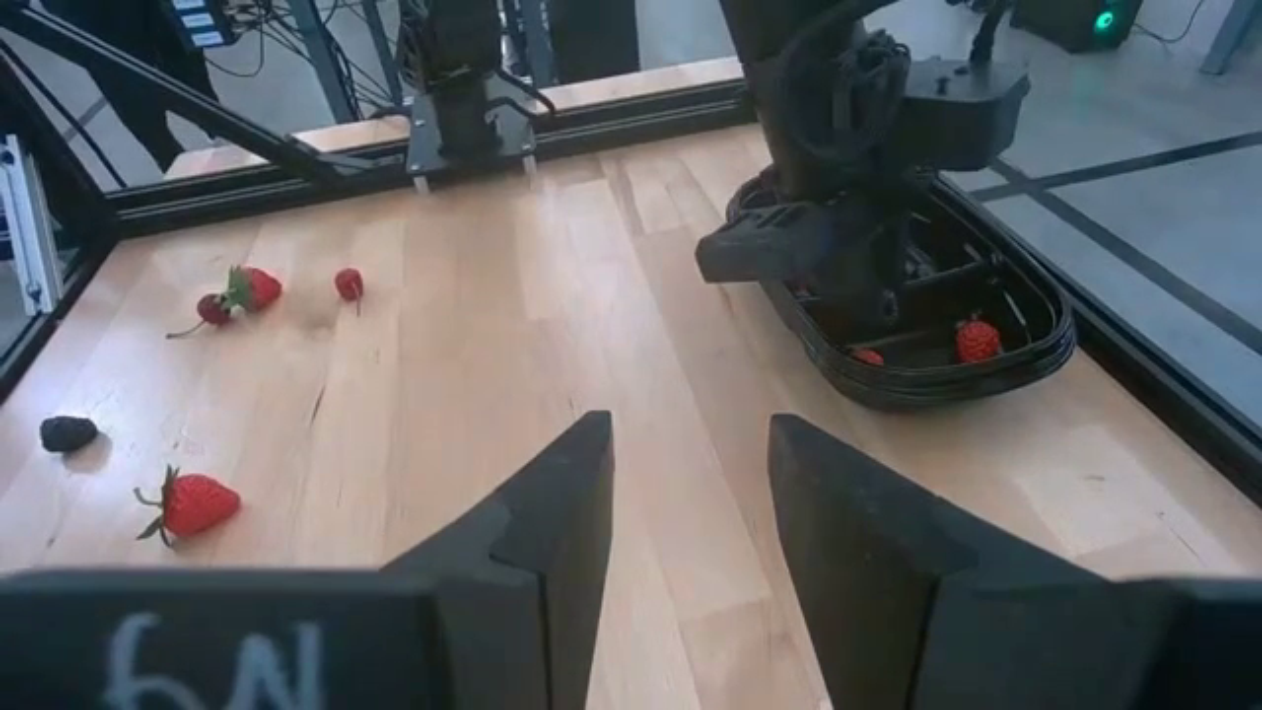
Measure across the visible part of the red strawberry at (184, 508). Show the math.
Physical span ≈ 3.8 cm
Edges: (166, 472), (196, 533)
Span in pixels = √((196 - 166)² + (533 - 472)²) = 68 px
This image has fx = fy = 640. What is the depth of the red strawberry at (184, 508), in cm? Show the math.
Distance from the camera = focal length · physical span / span in pixels = 640 · 3.8 / 68 = 35.8 cm
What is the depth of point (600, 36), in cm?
241.6
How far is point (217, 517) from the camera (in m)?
0.353
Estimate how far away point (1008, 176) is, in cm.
207.5
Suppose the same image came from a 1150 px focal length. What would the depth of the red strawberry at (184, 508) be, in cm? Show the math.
Distance from the camera = focal length · physical span / span in pixels = 1150 · 3.8 / 68 = 64.3 cm
